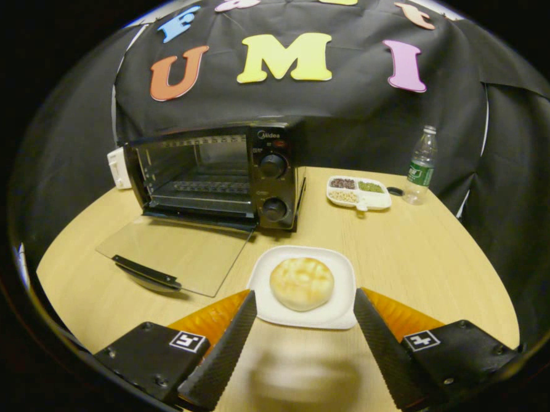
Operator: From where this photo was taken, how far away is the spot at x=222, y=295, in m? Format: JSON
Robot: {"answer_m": 0.244}
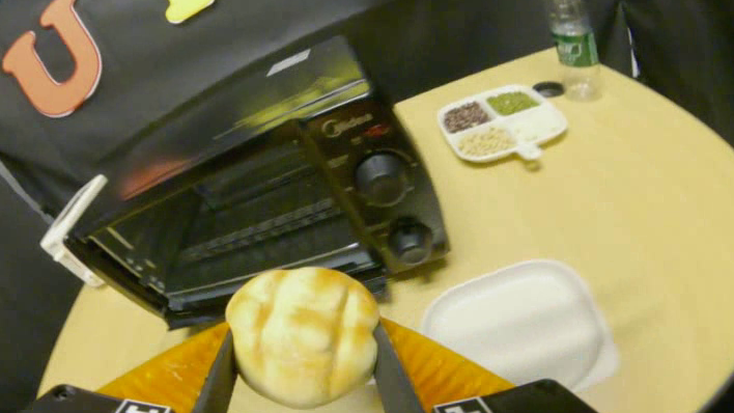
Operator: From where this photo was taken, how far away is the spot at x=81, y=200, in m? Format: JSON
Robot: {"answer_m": 0.482}
